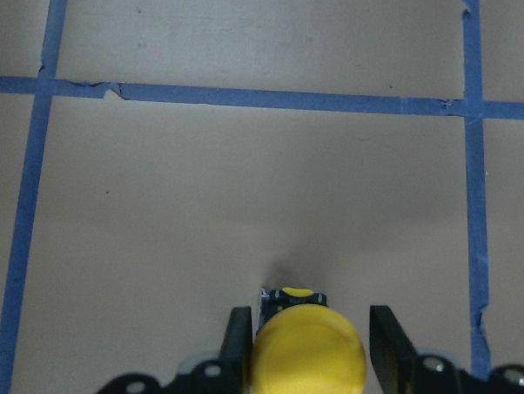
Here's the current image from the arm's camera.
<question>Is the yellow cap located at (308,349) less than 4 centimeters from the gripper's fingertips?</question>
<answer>Yep.</answer>
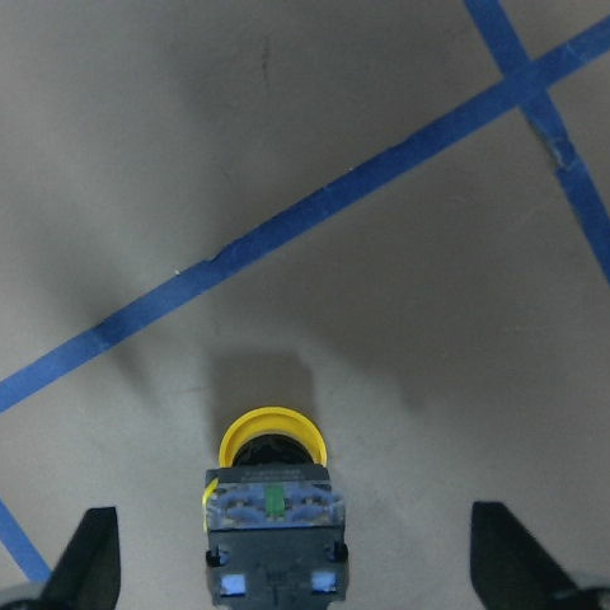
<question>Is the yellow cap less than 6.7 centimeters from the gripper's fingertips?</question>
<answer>Yep.</answer>
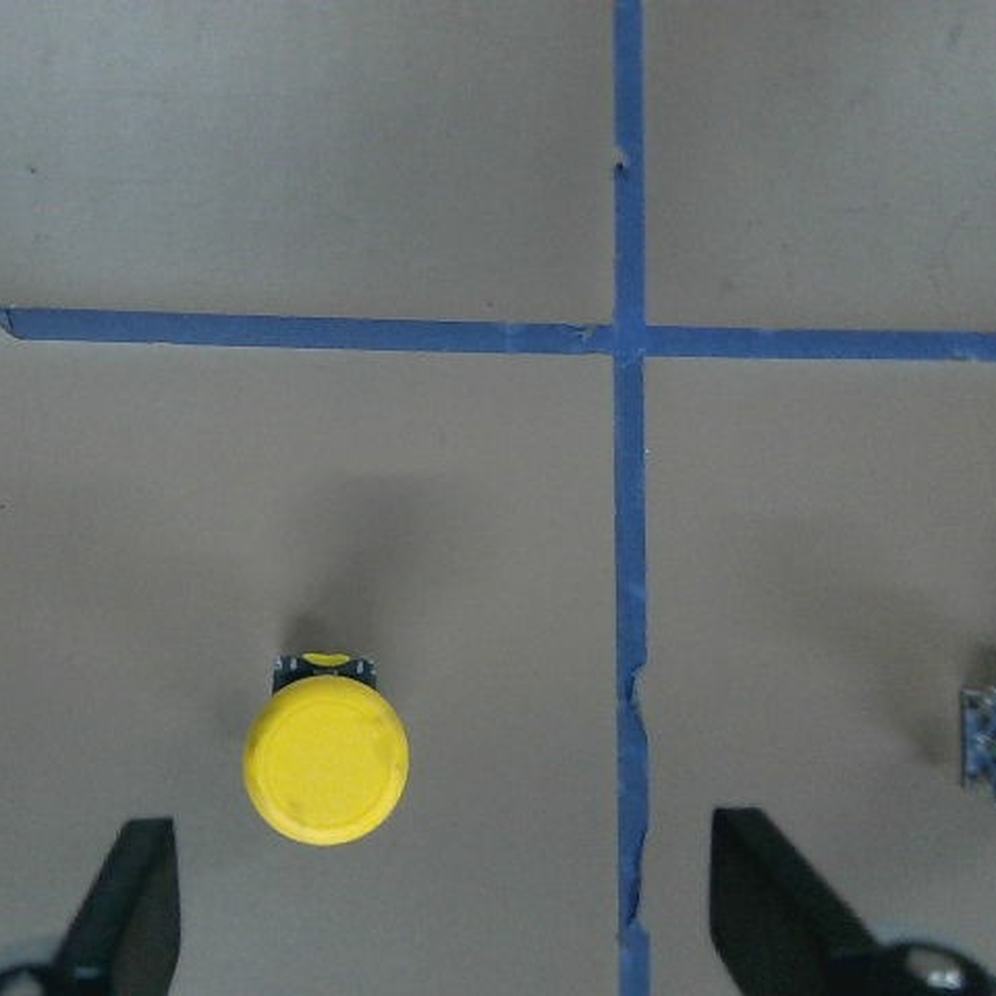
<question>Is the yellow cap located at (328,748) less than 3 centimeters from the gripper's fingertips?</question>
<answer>Nope.</answer>
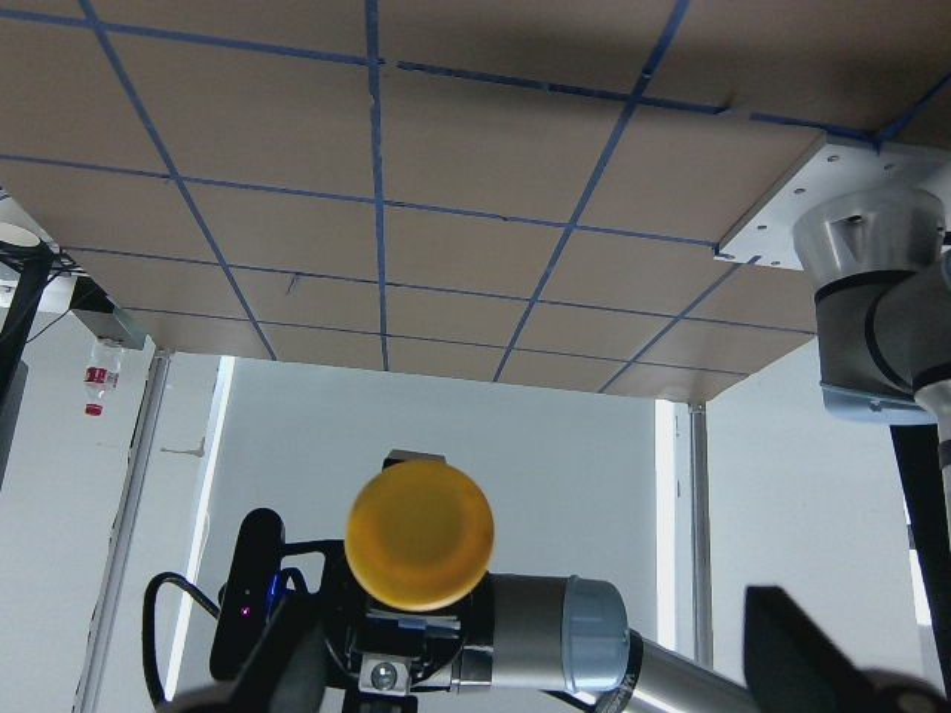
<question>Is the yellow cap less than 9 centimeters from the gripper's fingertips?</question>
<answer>Yep.</answer>
